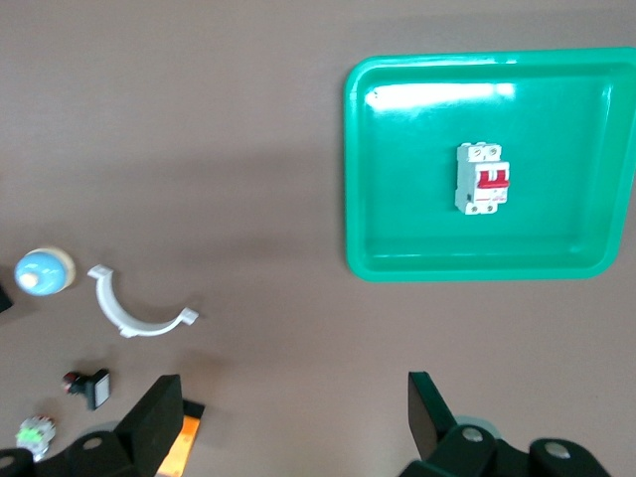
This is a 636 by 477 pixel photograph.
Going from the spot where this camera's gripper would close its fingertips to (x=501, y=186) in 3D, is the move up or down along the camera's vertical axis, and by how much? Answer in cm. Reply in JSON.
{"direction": "up", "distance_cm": 11.7}

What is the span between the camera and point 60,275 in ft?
1.657

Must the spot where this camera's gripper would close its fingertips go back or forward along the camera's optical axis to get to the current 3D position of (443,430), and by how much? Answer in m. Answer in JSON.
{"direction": "back", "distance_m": 0.051}

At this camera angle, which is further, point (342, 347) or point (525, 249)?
point (342, 347)

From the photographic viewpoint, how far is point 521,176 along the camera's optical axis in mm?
471

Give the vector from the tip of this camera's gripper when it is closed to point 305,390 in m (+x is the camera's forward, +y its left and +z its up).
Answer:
(0.410, 0.011, -0.165)

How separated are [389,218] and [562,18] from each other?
0.290 meters

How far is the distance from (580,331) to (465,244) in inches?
8.41

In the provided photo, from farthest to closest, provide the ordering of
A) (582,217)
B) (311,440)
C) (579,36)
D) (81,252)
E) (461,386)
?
(311,440)
(461,386)
(81,252)
(582,217)
(579,36)

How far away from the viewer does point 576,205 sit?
0.479 meters

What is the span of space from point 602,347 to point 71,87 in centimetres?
77.6

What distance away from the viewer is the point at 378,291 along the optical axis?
0.522m

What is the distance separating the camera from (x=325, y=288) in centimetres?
52.3

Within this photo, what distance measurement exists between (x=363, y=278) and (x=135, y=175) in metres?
0.318

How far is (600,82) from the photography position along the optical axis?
0.436 meters

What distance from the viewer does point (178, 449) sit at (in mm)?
555

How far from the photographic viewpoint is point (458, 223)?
491 millimetres

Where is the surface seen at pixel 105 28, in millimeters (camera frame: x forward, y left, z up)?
(436, 246, 243)

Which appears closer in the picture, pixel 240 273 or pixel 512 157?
pixel 512 157

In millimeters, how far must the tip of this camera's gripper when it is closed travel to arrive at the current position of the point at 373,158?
353

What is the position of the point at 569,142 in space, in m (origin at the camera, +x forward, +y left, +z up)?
(0.457, -0.299, 0.117)

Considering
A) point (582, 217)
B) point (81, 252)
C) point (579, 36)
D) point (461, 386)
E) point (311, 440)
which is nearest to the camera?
point (579, 36)

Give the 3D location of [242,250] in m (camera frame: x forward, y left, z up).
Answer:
(0.511, 0.103, -0.014)

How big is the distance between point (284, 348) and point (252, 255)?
5.74 inches

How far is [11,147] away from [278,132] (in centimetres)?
34.0

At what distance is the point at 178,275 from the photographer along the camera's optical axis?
0.525m

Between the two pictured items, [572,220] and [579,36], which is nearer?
[579,36]
